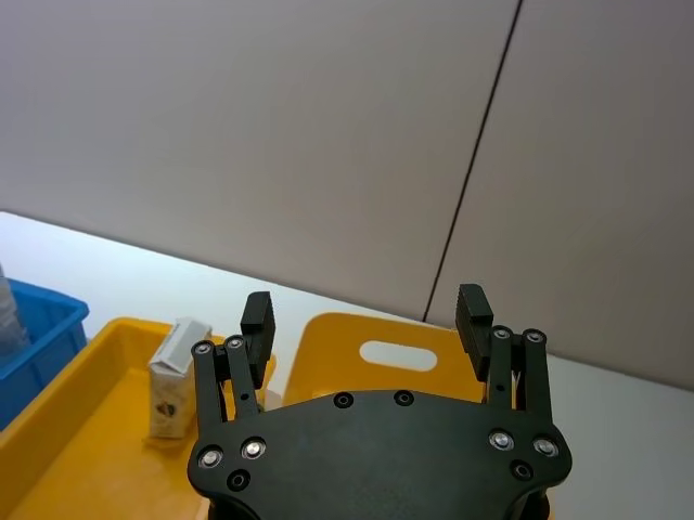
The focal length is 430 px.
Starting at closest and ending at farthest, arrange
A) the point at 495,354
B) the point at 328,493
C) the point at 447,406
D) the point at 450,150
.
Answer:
1. the point at 328,493
2. the point at 447,406
3. the point at 495,354
4. the point at 450,150

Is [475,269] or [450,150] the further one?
[475,269]

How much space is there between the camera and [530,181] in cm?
48.9

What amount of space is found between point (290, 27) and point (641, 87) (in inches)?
14.20

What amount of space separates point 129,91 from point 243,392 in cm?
53.2

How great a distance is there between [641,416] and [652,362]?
8.0 cm

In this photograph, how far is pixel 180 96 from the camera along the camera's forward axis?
0.528 m

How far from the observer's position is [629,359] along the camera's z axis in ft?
1.903

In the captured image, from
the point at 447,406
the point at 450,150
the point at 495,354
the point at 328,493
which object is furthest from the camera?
the point at 450,150

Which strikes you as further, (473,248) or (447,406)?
(473,248)

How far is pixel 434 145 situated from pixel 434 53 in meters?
0.098

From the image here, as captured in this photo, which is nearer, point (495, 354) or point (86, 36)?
point (495, 354)

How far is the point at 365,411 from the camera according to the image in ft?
0.390

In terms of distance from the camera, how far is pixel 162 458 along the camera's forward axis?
1.296 ft

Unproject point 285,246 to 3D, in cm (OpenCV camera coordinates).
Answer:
(-9.1, -1.8, 61.9)

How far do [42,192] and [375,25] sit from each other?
0.568m

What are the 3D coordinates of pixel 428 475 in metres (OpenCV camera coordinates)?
(0.019, 0.052, 0.101)

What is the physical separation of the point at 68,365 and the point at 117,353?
6.0 centimetres

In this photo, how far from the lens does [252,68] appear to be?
1.614 feet

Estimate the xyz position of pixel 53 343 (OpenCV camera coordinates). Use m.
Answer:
(-0.288, 0.084, 0.413)

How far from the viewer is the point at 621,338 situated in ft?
1.860

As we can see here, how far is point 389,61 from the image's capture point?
1.494ft

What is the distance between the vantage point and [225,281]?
632 mm
